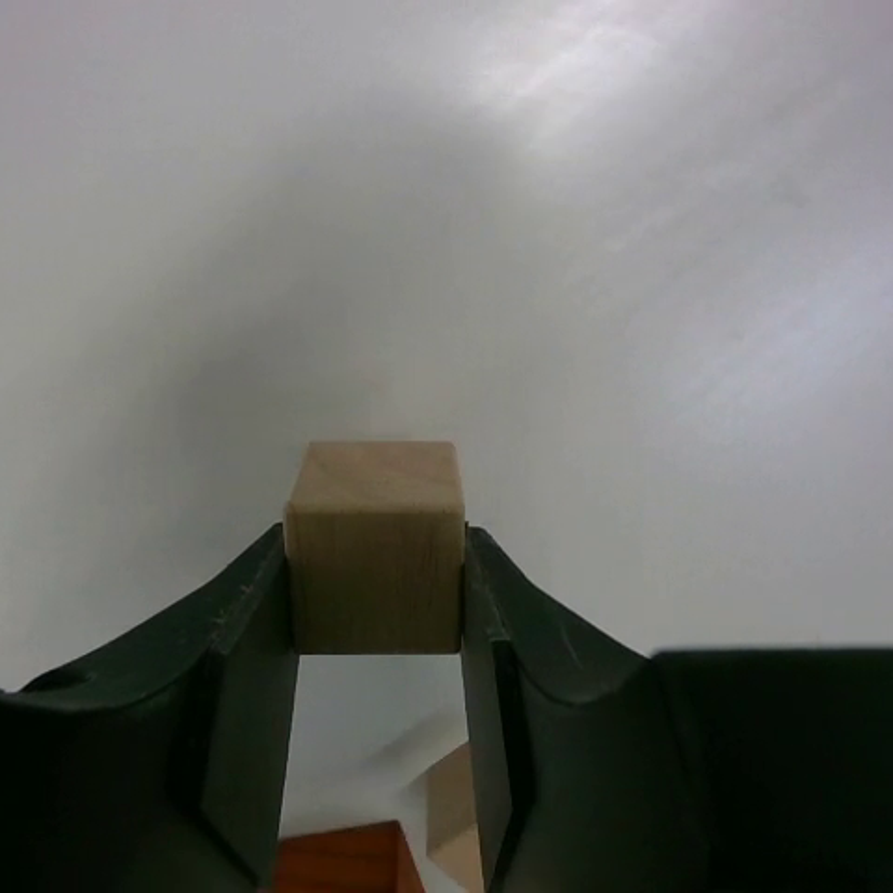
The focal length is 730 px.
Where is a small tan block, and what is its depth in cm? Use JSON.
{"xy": [374, 510], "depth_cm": 11.5}
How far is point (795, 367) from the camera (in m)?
0.165
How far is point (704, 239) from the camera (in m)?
0.156
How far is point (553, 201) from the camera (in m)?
0.154
